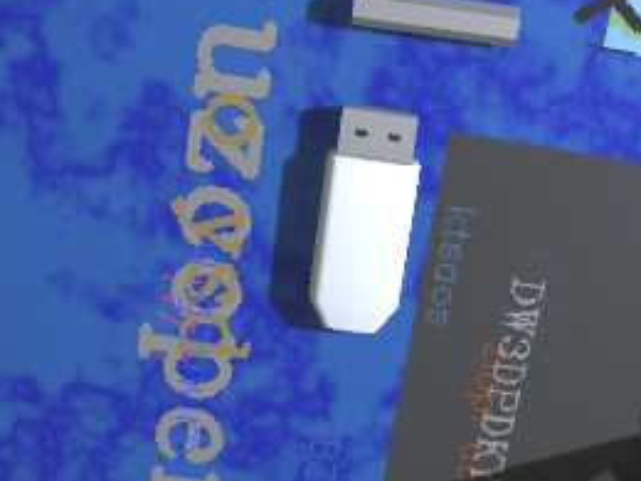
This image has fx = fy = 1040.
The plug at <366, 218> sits 20 centimeters from the camera.
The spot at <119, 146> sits 20 centimeters from the camera.
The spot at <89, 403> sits 22 centimeters from the camera.
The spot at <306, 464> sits 22 centimeters from the camera.
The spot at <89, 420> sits 22 centimeters from the camera.
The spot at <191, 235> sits 21 centimeters from the camera.
